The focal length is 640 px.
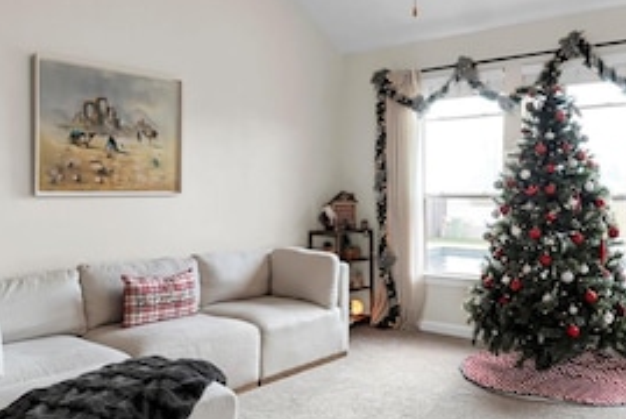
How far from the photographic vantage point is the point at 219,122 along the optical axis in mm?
5562

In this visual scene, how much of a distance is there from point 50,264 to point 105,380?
1.86 m

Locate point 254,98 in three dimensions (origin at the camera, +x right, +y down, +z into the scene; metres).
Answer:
(-0.50, -1.00, 5.87)

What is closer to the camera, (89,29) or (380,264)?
(89,29)

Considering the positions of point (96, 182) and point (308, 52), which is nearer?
point (96, 182)

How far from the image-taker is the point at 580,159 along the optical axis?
449cm

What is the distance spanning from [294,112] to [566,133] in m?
2.71

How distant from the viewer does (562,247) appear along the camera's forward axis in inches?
170

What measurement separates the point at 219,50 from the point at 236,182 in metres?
1.14

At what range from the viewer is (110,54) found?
15.7 ft

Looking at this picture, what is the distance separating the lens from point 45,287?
4.15 metres

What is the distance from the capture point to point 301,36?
20.8 ft

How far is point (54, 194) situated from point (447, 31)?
374cm

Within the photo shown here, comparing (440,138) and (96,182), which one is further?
(440,138)

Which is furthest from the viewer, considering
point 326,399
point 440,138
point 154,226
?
point 440,138

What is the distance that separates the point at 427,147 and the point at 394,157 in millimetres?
345

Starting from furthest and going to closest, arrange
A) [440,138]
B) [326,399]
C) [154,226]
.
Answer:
[440,138] > [154,226] > [326,399]

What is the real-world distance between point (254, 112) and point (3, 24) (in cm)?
219

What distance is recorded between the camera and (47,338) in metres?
4.05

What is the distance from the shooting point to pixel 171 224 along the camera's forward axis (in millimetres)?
5202

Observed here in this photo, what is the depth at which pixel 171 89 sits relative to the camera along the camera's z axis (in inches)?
202

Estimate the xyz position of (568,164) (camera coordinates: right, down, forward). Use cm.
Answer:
(187, -33, 447)

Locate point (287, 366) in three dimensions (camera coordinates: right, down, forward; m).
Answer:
(-0.17, 1.16, 4.71)
